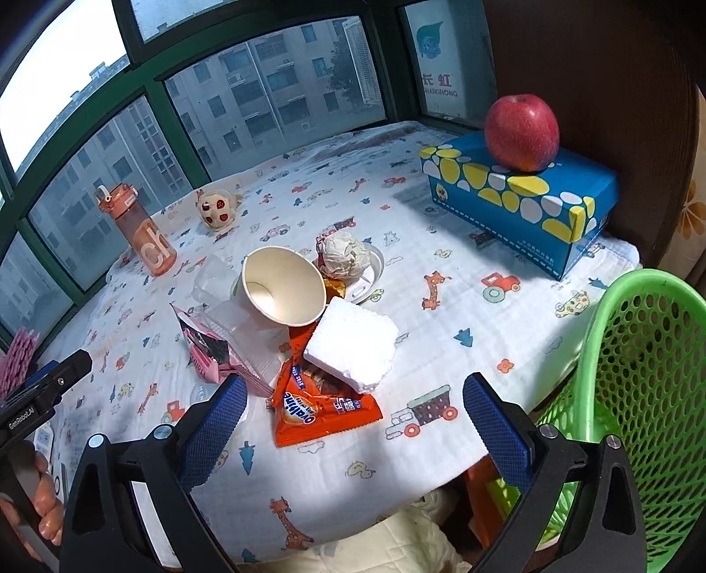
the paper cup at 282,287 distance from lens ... 22.4 centimeters
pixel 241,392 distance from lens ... 10.6 centimeters
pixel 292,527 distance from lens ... 14.5 centimeters
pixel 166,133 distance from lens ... 46.9 centimeters
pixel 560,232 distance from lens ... 18.1 centimeters
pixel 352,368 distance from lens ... 18.5 centimeters
